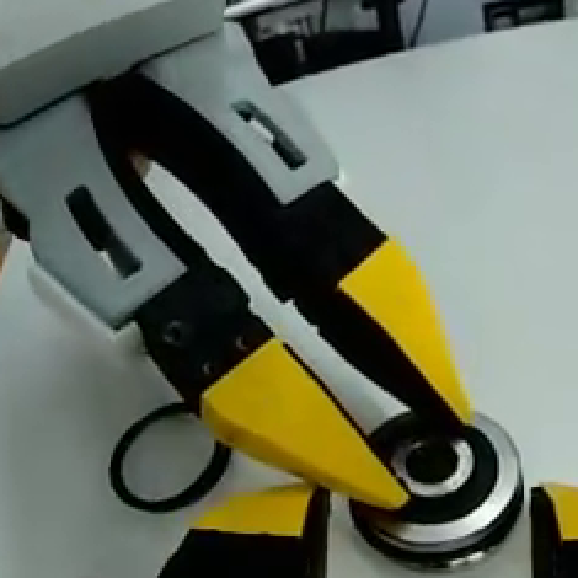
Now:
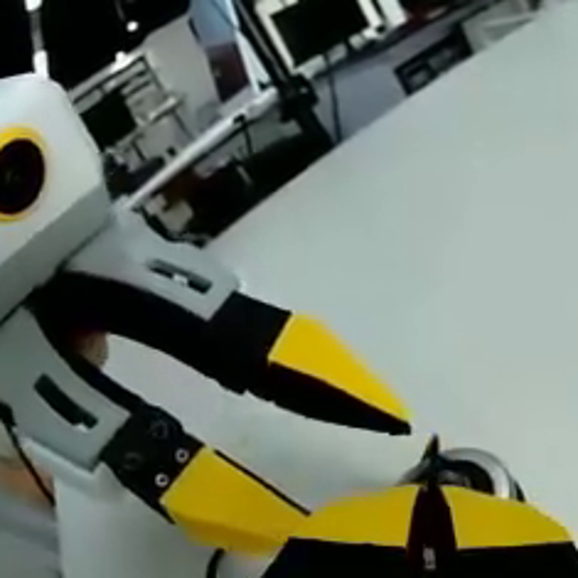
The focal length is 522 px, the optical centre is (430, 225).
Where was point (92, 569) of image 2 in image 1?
[2, 395]
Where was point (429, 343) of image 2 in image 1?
[467, 281]
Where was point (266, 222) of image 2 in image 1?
[317, 95]
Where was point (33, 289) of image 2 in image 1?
moved
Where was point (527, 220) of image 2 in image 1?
out of view
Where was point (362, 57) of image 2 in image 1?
out of view
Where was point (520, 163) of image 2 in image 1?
out of view
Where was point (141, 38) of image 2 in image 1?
out of view
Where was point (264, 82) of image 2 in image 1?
out of view
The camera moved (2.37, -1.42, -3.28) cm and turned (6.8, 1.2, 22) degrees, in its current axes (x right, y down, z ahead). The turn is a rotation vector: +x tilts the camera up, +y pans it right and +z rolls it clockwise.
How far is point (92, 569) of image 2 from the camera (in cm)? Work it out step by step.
In image 1: (2, 395)
Lens distortion: too large to triangulate
Depth ≈ 18.2 cm
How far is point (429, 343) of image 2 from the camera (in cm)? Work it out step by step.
In image 1: (467, 281)
Lens distortion: small
With the camera's turn undone = (467, 281) rotated by (-6.8, -1.2, -22) degrees = (487, 327)
Disparity in x = 487 - 429 = 58 px
Pixels from centre = 487 - 430 = 57 px
Depth = (focal length · move right - pixels from centre · move ahead) / disparity = (522 · 2.37 - 57 · (-3.28)) / 58 = (1237.14 - (-186.96)) / 58 = 1424.1 / 58 = 24.6 cm
